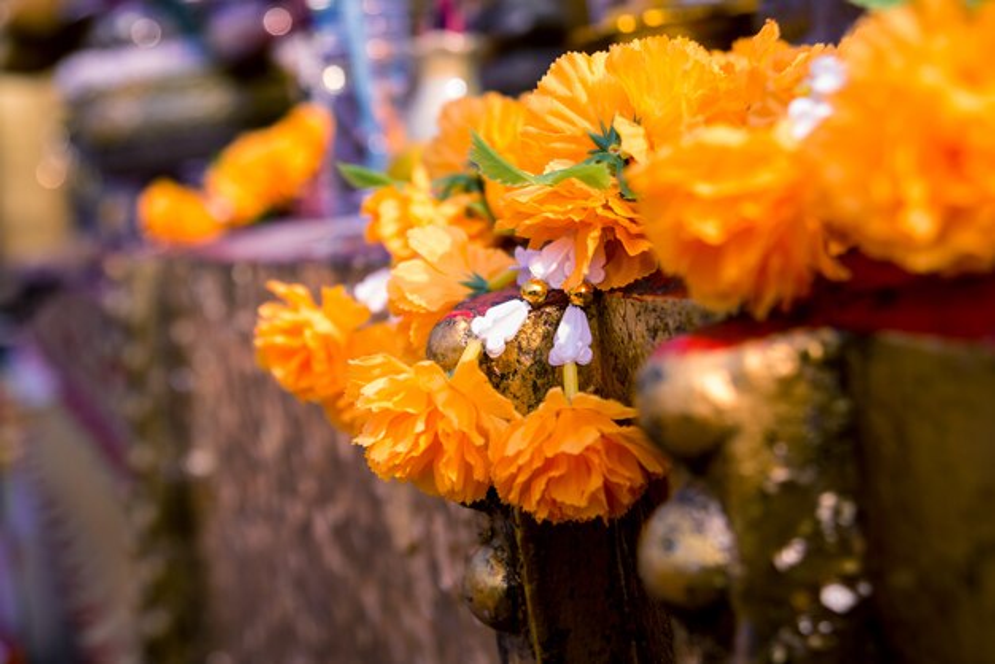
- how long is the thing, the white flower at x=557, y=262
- 3.1cm.
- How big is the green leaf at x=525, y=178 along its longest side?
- 5.1cm.
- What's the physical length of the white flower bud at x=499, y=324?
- 2.1cm.
